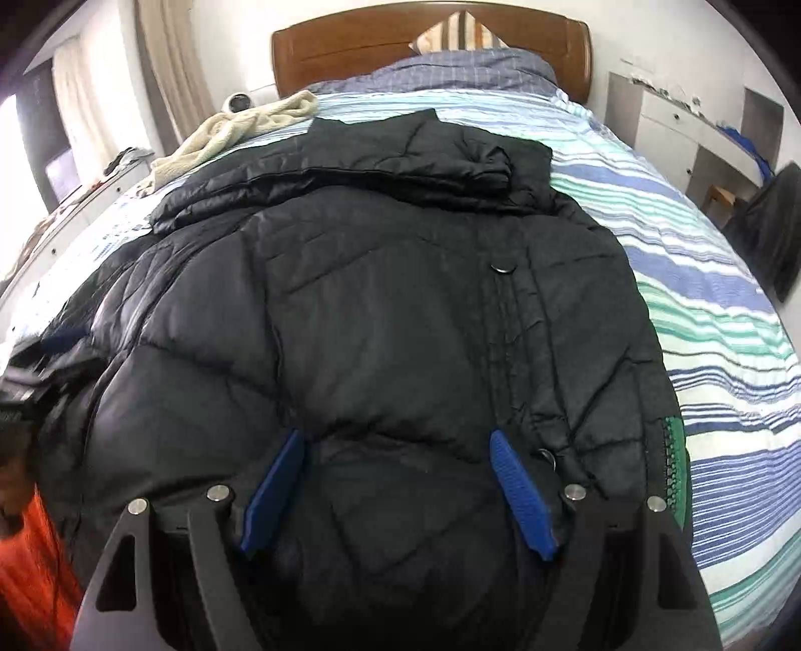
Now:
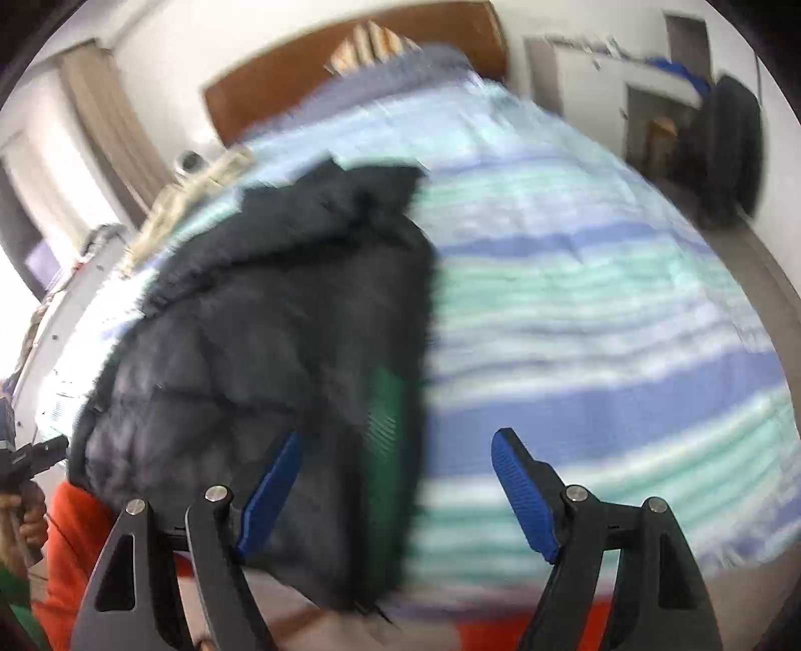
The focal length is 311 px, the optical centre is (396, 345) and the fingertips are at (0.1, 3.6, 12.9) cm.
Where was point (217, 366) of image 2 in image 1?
[275, 314]
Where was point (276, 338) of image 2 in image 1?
[413, 293]
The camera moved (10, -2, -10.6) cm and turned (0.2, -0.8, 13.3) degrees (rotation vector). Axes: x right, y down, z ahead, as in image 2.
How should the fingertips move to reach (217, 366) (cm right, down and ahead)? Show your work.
In image 1: (275, 314)
Lens distortion: too large to triangulate
Estimated depth ≈ 22.8 cm
Right of the camera ≈ -15.0 cm
Down from the camera ≈ 1.8 cm
From the fingertips = (right, down, depth) − fingertips = (-15.0, 1.8, 22.8) − (0.1, 3.6, 12.9) = (-15.1, -1.8, 9.9) cm
Between the fingers? no
